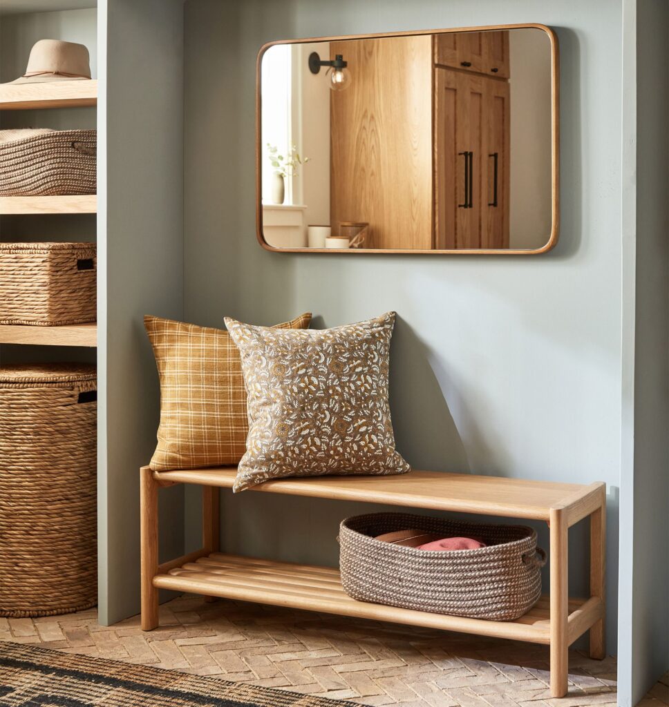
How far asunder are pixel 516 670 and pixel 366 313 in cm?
127

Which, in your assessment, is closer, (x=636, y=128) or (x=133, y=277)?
(x=636, y=128)

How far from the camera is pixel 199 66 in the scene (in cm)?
370

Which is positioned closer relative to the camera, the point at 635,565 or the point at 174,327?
the point at 635,565

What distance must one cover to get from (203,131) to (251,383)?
1071 millimetres

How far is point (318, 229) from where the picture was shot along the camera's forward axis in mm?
3496

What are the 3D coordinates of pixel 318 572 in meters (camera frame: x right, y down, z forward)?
(-0.06, 0.76, 3.46)

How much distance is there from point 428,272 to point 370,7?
3.02ft

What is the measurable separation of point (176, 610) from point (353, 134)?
179cm

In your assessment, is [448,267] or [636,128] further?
[448,267]

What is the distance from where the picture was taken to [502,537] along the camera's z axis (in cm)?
324

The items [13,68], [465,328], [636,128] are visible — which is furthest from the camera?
[13,68]

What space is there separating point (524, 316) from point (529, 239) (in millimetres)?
251

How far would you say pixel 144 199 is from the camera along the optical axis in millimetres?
3521

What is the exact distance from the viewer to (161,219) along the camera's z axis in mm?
3629

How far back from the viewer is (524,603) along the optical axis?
290cm

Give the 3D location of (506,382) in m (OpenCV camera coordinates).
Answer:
(0.57, 0.10, 3.31)

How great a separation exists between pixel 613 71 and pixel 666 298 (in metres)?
0.74

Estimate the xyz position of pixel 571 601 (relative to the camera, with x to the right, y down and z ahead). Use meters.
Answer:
(0.74, 0.78, 3.14)

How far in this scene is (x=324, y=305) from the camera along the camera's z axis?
3574 mm

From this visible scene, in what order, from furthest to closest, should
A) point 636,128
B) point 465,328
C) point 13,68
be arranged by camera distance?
point 13,68 > point 465,328 > point 636,128

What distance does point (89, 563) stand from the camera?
11.7ft

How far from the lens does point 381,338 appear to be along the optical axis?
131 inches
